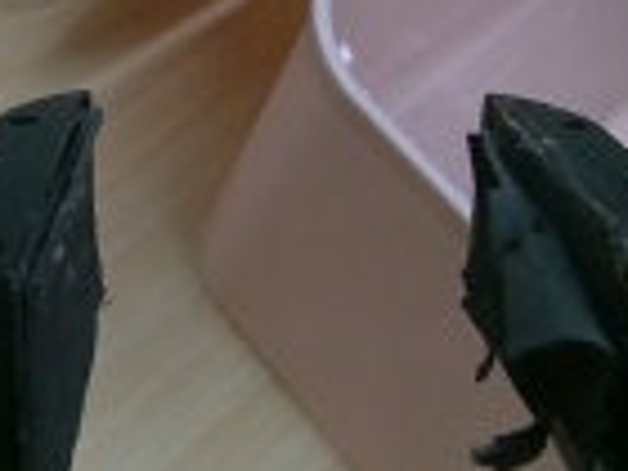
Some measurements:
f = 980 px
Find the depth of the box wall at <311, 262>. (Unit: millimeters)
215 millimeters
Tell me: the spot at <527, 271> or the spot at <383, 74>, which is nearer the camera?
the spot at <527, 271>
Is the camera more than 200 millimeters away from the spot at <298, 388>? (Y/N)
Y
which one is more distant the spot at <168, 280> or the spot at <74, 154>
the spot at <168, 280>
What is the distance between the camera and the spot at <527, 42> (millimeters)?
344 millimeters
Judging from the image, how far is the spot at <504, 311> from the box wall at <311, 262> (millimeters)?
124 millimeters
